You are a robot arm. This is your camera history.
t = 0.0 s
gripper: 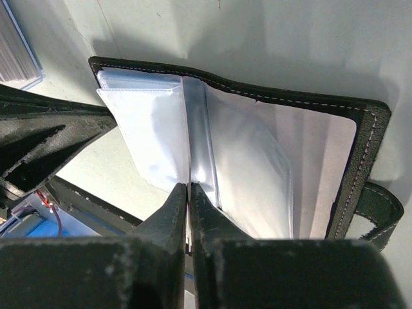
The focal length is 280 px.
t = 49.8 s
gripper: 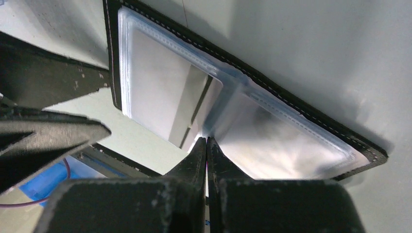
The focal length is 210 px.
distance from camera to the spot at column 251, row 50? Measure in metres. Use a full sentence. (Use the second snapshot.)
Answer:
The camera depth at the spot at column 251, row 50 is 0.096m.
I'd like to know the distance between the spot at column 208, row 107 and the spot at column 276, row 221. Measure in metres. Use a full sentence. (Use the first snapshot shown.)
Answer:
Between the spot at column 208, row 107 and the spot at column 276, row 221, the distance is 0.077m.
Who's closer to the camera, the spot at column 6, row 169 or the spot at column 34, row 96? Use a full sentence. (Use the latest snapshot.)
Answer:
Looking at the spot at column 6, row 169 and the spot at column 34, row 96, the camera sits closer to the spot at column 6, row 169.
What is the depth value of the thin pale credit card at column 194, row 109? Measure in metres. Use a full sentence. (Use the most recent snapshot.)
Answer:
Looking through the camera, the thin pale credit card at column 194, row 109 is about 0.132m away.
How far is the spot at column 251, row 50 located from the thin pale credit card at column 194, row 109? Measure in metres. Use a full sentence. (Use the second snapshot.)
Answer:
As the crow flies, the spot at column 251, row 50 to the thin pale credit card at column 194, row 109 is 0.052m.
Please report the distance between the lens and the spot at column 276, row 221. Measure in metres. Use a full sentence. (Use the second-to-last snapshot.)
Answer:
Looking through the camera, the spot at column 276, row 221 is about 0.162m away.
